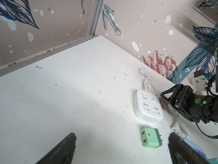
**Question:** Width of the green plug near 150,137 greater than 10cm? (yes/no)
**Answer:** No

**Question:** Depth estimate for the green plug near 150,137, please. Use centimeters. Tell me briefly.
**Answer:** Roughly 24cm from the viewpoint.

